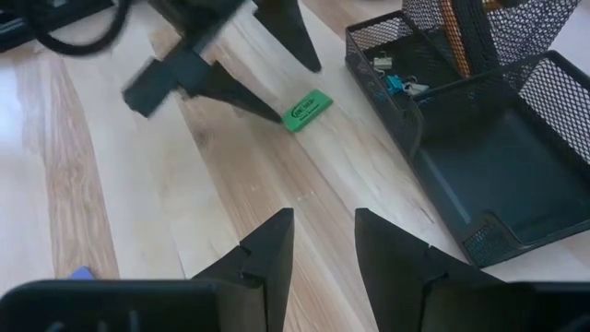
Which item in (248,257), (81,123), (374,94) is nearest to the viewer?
(248,257)

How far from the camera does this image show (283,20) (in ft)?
0.754

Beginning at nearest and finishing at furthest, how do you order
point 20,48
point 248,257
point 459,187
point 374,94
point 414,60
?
point 248,257
point 459,187
point 374,94
point 414,60
point 20,48

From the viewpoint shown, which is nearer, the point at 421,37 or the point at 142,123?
the point at 421,37

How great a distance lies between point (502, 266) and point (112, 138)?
1.075ft

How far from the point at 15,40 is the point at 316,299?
0.490 meters

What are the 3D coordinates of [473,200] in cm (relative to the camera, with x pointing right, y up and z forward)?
(12.0, -2.2, 20.2)

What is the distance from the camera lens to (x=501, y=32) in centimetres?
19.8

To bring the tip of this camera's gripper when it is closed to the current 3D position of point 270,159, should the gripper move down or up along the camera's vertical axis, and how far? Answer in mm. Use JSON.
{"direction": "up", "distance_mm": 26}

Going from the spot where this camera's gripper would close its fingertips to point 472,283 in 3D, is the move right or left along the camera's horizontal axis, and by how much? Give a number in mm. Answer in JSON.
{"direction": "right", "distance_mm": 23}

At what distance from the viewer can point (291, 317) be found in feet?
0.604

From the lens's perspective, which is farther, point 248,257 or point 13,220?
point 13,220

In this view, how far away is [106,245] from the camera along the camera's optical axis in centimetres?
22.6

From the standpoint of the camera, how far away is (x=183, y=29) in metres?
0.201

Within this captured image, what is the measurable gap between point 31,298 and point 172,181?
223mm

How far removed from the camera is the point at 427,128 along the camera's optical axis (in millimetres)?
214

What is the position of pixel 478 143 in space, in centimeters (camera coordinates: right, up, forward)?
(13.7, 1.8, 22.2)

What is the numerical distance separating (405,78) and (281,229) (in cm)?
22.1

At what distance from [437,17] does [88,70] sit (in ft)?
1.191

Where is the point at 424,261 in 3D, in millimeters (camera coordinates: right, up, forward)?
(29, -21, 66)

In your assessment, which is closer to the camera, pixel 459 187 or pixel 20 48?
pixel 459 187

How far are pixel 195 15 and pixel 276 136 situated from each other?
107mm

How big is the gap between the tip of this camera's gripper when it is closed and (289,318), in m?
0.106

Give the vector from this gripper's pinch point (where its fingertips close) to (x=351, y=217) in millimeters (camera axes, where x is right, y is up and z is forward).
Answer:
(28, -16, 101)

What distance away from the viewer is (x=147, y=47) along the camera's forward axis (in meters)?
0.346

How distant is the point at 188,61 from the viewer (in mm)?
198

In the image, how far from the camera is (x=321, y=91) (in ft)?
0.894
